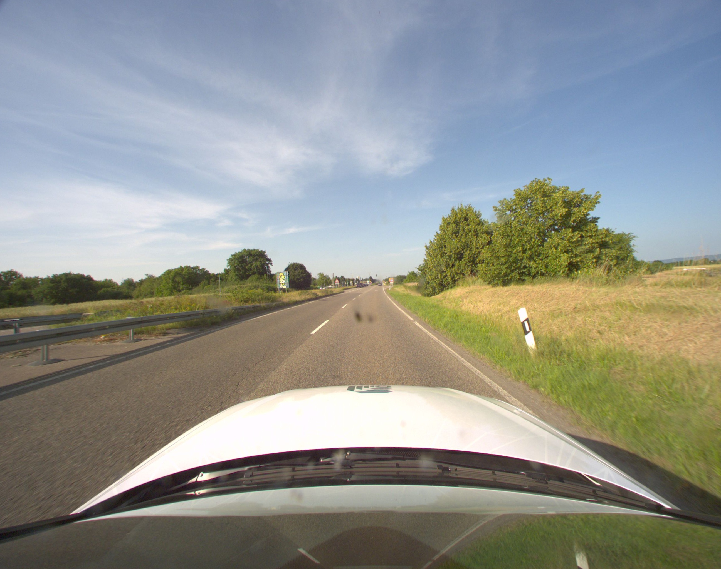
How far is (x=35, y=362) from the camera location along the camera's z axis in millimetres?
5494

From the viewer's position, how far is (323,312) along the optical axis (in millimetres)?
14564

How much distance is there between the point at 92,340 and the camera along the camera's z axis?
7.71 meters

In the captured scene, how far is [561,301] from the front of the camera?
7.62 metres

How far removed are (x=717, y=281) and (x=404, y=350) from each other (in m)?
6.77

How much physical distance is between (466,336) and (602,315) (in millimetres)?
2785

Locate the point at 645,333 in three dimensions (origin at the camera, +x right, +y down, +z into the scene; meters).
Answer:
(4.78, 0.85, 4.60)

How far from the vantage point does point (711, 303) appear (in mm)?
4206

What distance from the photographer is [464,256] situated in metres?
23.8

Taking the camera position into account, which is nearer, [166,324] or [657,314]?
[657,314]

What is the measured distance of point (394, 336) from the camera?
25.2 ft

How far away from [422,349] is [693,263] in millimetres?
6675

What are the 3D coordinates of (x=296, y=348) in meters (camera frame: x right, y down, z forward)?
(-1.62, 1.53, 6.32)

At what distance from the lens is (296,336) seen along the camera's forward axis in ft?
25.6

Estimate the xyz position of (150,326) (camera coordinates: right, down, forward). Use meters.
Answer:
(-6.74, 1.36, 8.47)

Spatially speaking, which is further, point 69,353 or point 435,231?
point 435,231

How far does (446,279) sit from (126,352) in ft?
75.5

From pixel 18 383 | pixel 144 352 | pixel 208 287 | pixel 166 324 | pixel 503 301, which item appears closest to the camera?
pixel 18 383

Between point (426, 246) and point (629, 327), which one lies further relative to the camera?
point (426, 246)

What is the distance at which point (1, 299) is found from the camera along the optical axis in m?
53.8

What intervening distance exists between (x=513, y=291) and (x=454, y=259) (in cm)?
1453

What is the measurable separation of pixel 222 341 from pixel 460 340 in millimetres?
6287

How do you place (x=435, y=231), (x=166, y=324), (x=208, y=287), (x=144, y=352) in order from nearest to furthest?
1. (x=144, y=352)
2. (x=166, y=324)
3. (x=435, y=231)
4. (x=208, y=287)
